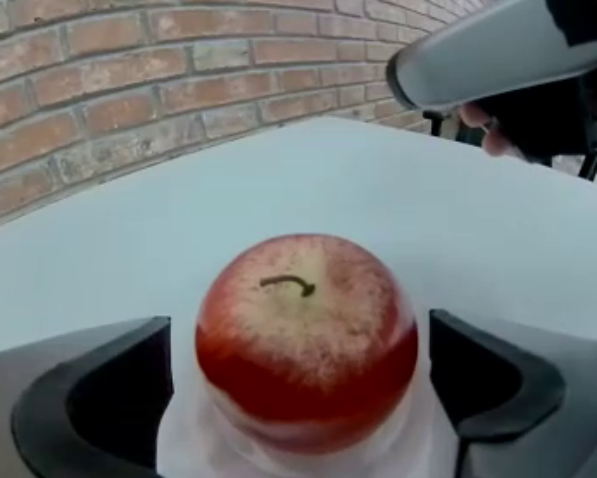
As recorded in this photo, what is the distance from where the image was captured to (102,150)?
0.326 meters

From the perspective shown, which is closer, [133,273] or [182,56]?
[133,273]

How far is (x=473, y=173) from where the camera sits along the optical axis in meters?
0.295

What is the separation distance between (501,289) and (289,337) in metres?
0.175

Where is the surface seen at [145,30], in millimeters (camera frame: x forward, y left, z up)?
(278, 232, 298)

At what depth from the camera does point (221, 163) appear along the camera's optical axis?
38.1 cm

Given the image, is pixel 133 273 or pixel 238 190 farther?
pixel 238 190

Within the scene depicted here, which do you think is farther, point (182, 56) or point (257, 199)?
point (182, 56)

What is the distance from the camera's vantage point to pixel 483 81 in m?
0.058

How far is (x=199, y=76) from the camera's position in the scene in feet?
1.201

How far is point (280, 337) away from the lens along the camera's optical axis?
2.88 inches

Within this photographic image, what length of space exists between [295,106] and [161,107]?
0.927 feet

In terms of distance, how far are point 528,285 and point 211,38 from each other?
52.3 centimetres

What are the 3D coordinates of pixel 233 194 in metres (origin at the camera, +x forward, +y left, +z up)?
(0.303, 0.078, 0.053)

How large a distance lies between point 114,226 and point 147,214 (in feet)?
0.129

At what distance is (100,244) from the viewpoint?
0.772ft

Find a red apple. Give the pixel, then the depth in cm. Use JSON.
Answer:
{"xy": [307, 339], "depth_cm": 7.2}

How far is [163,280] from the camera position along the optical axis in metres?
0.199
